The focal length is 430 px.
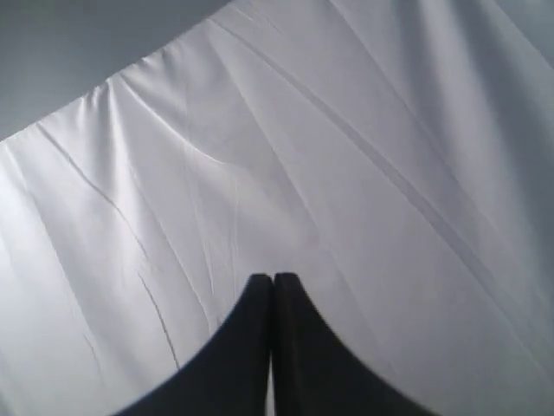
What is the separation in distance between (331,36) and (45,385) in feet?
2.822

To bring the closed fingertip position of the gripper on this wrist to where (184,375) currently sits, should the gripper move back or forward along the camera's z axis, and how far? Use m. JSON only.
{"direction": "back", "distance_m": 0.052}

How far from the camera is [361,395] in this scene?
0.064 metres

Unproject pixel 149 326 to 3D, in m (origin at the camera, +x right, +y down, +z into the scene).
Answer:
(-0.236, 0.255, 0.803)

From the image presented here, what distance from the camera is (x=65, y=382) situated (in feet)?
2.725

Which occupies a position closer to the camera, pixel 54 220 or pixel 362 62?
pixel 362 62

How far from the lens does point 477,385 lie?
683 millimetres

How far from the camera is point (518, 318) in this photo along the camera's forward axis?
68.9cm

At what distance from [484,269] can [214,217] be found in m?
0.473

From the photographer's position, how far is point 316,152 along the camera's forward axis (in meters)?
0.772

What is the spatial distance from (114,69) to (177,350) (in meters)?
0.573

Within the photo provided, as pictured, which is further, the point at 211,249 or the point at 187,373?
the point at 211,249

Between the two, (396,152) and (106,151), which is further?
(106,151)

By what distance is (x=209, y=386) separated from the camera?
6.6 cm

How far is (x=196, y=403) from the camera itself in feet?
0.198

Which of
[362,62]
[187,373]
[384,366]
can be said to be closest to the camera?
[187,373]

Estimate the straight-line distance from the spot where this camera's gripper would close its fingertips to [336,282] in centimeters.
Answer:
64.5

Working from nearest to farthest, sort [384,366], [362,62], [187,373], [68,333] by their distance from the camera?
[187,373] → [384,366] → [362,62] → [68,333]

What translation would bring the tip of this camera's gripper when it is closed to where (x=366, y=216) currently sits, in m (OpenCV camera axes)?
(0.160, 0.014, 0.625)

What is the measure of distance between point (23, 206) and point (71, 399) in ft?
1.291

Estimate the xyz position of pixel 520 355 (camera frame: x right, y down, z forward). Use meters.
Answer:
(0.387, 0.262, 0.680)

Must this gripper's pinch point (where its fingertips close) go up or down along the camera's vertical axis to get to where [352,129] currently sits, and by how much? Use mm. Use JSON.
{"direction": "up", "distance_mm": 139}

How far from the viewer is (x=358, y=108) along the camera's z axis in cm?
76.4

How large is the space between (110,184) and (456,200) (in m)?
0.647

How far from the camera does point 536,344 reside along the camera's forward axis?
0.679 metres

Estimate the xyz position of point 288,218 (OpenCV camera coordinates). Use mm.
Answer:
(24, 53, 769)

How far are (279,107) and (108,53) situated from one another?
0.369 meters
